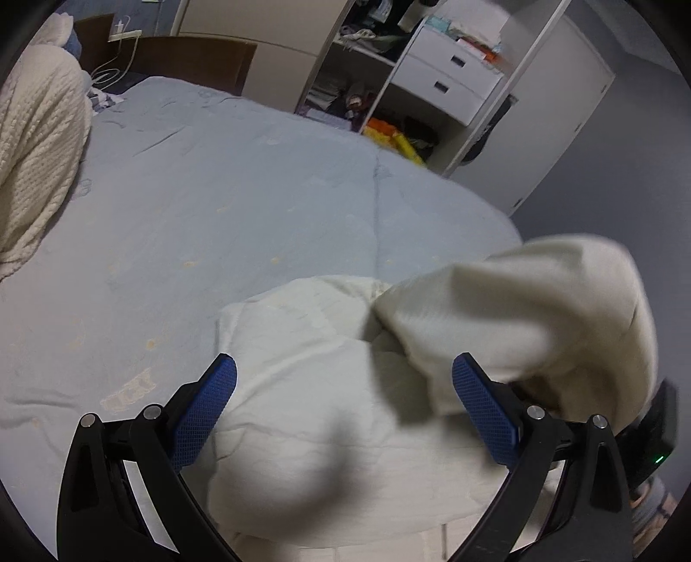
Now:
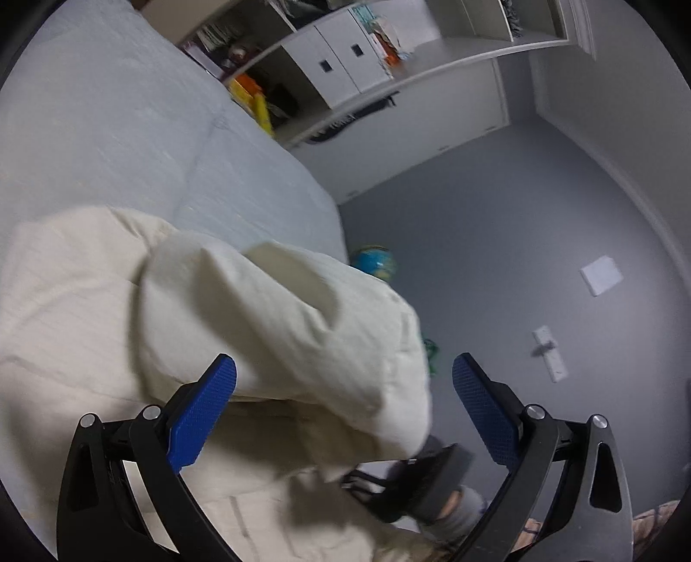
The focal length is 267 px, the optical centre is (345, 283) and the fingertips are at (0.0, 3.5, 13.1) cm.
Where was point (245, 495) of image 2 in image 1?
[455, 522]
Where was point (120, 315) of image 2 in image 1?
[365, 372]
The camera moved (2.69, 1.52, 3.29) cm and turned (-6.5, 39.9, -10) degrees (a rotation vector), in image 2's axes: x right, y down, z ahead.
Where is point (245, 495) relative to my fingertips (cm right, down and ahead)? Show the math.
Same point in image 1: (455, 522)
Lens distortion: too large to triangulate
Depth by eye ≈ 20.8 cm
Right of the camera ≈ -11.0 cm
Down from the camera ≈ 23.2 cm
From the fingertips = (right, down, depth) - fingertips = (-11.0, 23.2, 20.8) - (0.0, 3.5, 13.1) = (-11.0, 19.7, 7.7) cm
Would the fingertips close on that exact spot? no
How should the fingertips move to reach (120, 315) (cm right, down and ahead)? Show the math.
Same point in image 1: (365, 372)
Lens distortion: too large to triangulate
Depth by eye ≈ 17.3 cm
Right of the camera ≈ -20.1 cm
Down from the camera ≈ 2.8 cm
From the fingertips = (right, down, depth) - fingertips = (-20.1, 2.8, 17.3) - (0.0, 3.5, 13.1) = (-20.1, -0.7, 4.2) cm
Would the fingertips close on that exact spot? no
